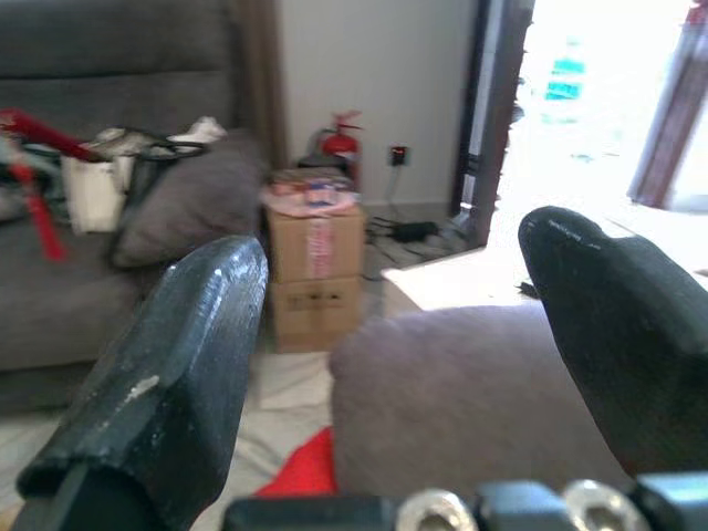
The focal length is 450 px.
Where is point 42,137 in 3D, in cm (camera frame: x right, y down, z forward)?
(-54.1, -21.7, 77.1)

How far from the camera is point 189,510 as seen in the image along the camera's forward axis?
0.204 feet

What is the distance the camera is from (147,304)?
68 mm

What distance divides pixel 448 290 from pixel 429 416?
55.1 centimetres

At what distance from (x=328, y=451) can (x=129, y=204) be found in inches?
26.15

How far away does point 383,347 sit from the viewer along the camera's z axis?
46.2 centimetres

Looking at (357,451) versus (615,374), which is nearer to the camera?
(615,374)

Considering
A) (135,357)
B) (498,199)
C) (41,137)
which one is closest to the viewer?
(135,357)

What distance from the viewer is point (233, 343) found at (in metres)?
0.07

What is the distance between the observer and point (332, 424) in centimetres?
44.8

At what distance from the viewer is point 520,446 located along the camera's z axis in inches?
15.18

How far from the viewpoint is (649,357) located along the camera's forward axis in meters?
0.06

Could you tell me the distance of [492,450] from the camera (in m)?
0.38

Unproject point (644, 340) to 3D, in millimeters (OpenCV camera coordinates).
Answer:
(43, 12, 65)

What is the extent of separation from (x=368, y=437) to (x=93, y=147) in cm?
95.3

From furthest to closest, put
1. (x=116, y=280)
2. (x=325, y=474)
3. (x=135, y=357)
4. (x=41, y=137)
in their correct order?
(x=116, y=280), (x=41, y=137), (x=325, y=474), (x=135, y=357)

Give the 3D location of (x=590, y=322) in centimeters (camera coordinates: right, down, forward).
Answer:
(4.2, 1.1, 7.8)

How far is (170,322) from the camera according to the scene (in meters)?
0.06

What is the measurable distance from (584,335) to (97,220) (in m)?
1.05

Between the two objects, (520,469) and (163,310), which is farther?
(520,469)

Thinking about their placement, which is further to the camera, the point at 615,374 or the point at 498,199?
the point at 498,199

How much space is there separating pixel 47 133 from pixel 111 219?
22.5 centimetres

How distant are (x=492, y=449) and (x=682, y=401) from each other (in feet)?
1.19
